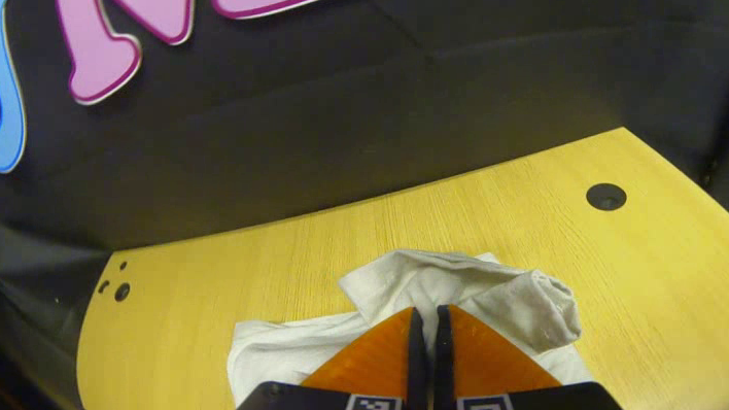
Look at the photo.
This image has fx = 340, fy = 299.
nearer of the spot at pixel (535, 257) and the spot at pixel (339, 6): the spot at pixel (339, 6)
sensor-to-spot at pixel (641, 175) distance: 34.1 centimetres
farther item, the spot at pixel (610, 68) vs the spot at pixel (340, 22): the spot at pixel (610, 68)
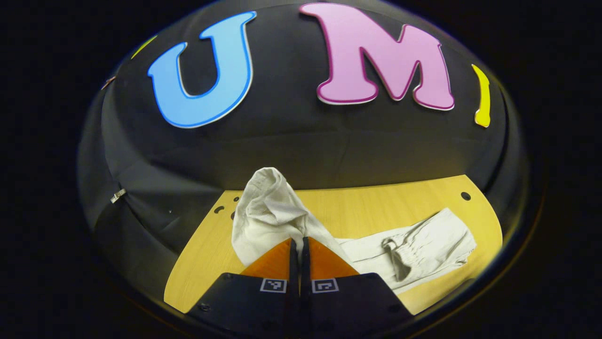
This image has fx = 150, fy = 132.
nearer of the spot at pixel (391, 131) and the spot at pixel (279, 220): the spot at pixel (279, 220)
sensor-to-spot at pixel (363, 244) distance: 29.5 centimetres
farther item, the spot at pixel (260, 239) vs the spot at pixel (417, 138): the spot at pixel (417, 138)
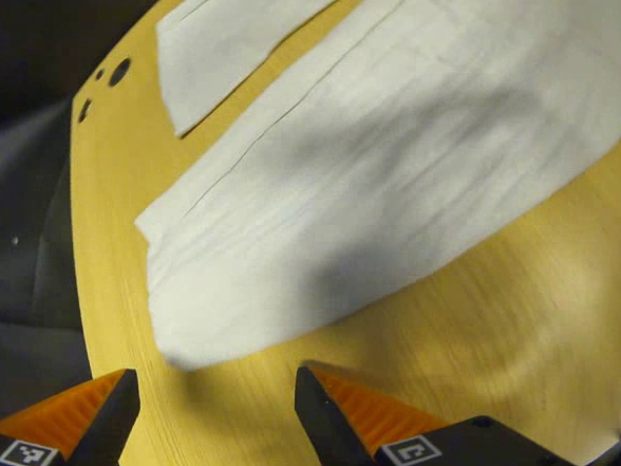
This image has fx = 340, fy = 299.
nearer of the spot at pixel (125, 54) and the spot at pixel (455, 178): the spot at pixel (455, 178)
sensor-to-spot at pixel (264, 454) distance: 12.5 centimetres
farther item, the spot at pixel (26, 308) vs the spot at pixel (223, 242): the spot at pixel (26, 308)
